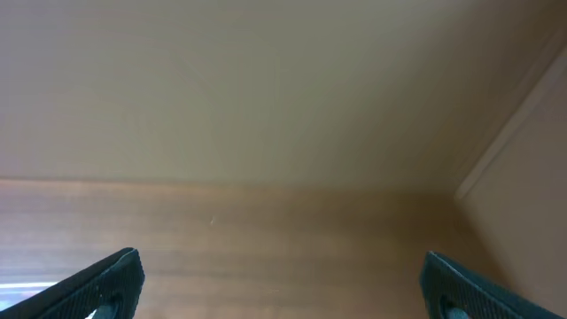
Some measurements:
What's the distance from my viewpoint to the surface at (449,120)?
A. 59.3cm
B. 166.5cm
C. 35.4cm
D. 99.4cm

A.

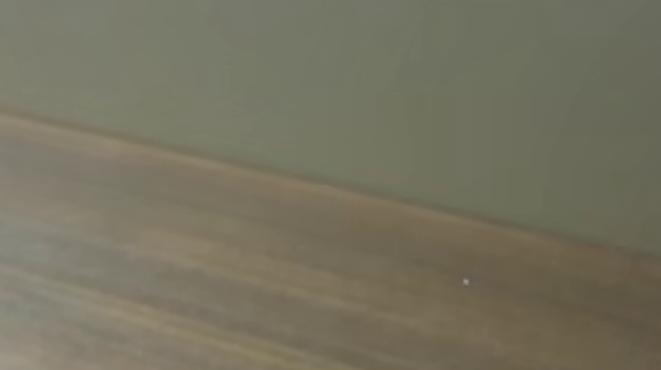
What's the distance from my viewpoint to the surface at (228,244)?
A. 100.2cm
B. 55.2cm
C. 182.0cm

B.

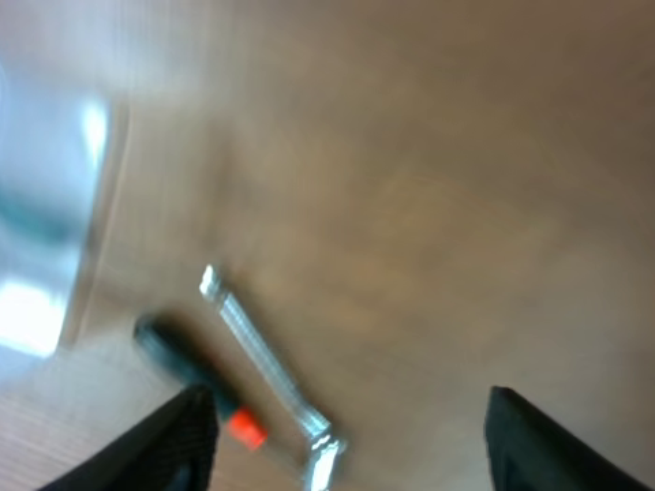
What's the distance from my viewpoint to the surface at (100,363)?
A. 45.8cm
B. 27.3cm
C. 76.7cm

B.

